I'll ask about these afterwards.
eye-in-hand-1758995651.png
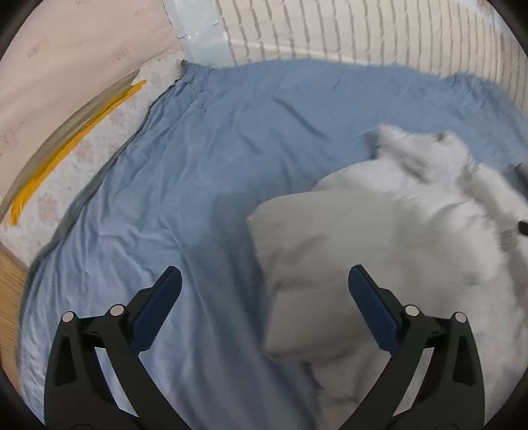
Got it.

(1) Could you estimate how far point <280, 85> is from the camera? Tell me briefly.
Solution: Depth: 63.8cm.
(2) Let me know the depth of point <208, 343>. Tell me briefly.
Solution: It's about 20.5cm away.
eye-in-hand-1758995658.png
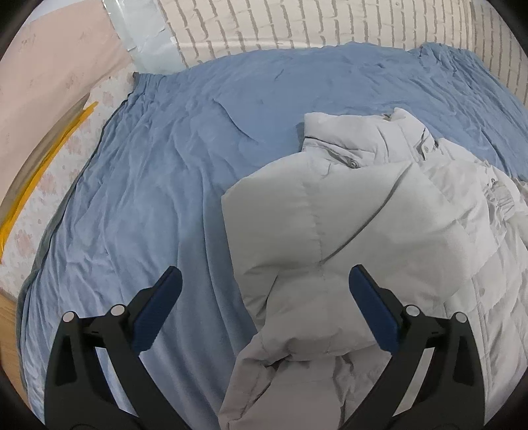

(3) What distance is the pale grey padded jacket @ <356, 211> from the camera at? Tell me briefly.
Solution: Around 19.8cm.
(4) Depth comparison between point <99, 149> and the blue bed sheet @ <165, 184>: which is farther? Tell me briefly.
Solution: That would be point <99, 149>.
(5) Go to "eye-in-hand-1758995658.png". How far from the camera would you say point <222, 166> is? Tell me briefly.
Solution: 35.7cm, roughly.
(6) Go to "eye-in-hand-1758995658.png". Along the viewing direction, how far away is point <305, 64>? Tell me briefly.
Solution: I'd say 56.2cm.
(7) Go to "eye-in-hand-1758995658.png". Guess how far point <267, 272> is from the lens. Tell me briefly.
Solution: Somewhere near 19.0cm.
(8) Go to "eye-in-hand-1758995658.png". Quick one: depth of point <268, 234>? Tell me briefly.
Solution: I'd estimate 19.4cm.
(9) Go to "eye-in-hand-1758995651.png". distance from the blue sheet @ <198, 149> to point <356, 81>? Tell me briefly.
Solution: Roughly 62.3cm.
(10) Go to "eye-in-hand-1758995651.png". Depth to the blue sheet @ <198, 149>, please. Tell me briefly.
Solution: Maybe 47.1cm.
